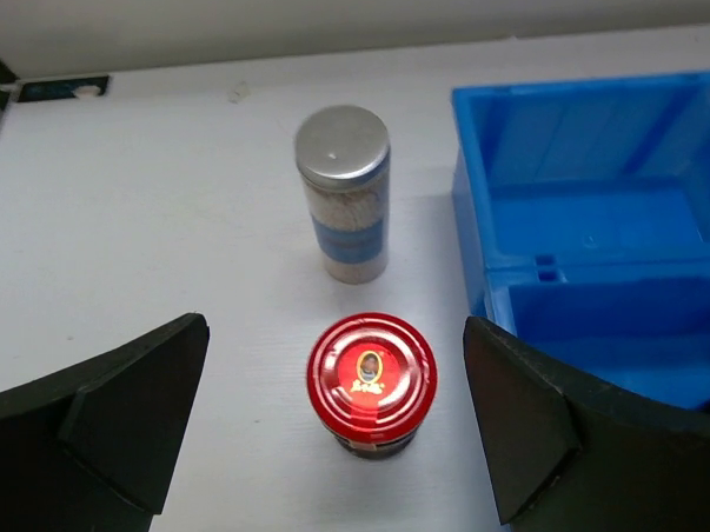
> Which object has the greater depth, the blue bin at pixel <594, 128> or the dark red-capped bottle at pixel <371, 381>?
The blue bin
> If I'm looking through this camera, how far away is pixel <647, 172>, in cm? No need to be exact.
About 42 cm
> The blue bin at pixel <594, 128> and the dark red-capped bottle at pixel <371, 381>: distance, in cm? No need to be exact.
About 29 cm
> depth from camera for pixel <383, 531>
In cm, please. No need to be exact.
About 31 cm
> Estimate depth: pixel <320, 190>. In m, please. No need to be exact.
About 0.28 m
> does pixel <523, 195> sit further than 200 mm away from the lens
Yes
